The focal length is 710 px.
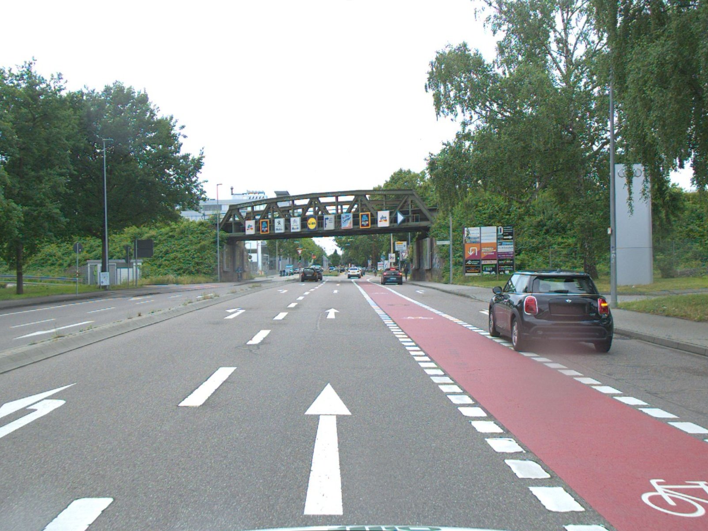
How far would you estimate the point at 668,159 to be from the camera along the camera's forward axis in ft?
54.2

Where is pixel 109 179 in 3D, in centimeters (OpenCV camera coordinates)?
(-1820, -612, 5303)

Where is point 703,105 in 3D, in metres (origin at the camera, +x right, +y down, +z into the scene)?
(8.66, -3.78, 17.79)

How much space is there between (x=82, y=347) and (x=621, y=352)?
959 cm

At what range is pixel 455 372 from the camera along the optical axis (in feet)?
34.0

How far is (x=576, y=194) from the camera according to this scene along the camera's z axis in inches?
1529

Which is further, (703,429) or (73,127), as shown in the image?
(73,127)

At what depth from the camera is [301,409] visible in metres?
7.61

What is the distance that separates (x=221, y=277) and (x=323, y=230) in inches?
500

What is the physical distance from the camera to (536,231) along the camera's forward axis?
57.1 metres

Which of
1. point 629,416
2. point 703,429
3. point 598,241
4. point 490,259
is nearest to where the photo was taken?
point 703,429

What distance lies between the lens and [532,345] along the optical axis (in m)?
12.1

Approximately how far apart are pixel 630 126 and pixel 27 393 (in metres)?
15.8

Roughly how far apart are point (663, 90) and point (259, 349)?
10995mm

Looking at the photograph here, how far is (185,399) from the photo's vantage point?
8.25 meters

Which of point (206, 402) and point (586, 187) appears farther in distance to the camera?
point (586, 187)

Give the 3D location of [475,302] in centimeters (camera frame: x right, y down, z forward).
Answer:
(516, 146, 3032)

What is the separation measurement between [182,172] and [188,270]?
81.3ft

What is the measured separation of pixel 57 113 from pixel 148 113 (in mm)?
10719

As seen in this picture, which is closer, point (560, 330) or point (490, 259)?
point (560, 330)

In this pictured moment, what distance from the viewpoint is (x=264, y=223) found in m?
79.0

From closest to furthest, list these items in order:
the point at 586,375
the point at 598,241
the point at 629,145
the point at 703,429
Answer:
the point at 703,429, the point at 586,375, the point at 629,145, the point at 598,241

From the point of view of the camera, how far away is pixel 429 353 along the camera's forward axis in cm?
1253
